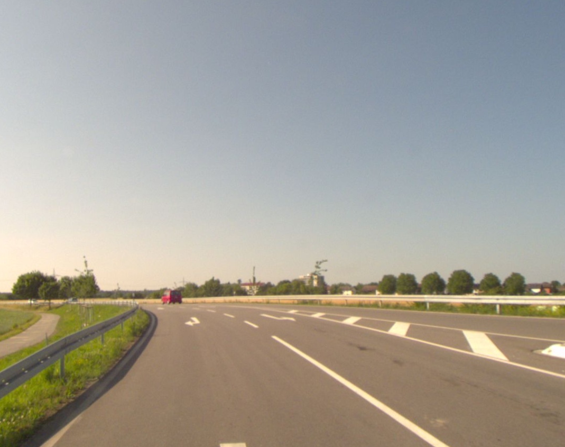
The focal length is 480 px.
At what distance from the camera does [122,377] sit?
28.7 ft

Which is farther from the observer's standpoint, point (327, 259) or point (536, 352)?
point (327, 259)

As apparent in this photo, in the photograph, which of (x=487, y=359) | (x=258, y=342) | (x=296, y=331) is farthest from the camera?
(x=296, y=331)

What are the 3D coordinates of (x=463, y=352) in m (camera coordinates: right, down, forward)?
(3.99, 2.92, 11.14)

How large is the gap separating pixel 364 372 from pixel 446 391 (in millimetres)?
1737

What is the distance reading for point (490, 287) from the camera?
43748 millimetres

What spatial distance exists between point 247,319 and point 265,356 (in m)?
10.6

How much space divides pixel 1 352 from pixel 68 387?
2000 cm

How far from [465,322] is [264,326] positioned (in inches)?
287

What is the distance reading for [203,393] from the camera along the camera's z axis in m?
7.31

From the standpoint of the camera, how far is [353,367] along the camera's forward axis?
945cm

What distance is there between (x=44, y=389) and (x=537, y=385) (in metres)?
7.88

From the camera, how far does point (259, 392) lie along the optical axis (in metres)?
7.33

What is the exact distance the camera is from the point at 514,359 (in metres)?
10.1

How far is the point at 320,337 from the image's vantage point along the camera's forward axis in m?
14.4

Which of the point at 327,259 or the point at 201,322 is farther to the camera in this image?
the point at 327,259

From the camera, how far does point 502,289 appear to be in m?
42.3

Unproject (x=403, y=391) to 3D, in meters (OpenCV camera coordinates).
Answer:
(1.80, 2.55, 7.31)

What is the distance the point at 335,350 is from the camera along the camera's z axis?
11675 millimetres

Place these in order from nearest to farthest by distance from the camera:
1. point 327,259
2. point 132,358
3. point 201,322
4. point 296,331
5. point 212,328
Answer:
1. point 132,358
2. point 296,331
3. point 212,328
4. point 201,322
5. point 327,259

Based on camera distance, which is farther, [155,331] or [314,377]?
[155,331]

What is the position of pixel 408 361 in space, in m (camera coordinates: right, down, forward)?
(2.53, 2.84, 10.01)

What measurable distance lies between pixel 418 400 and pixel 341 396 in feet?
3.48
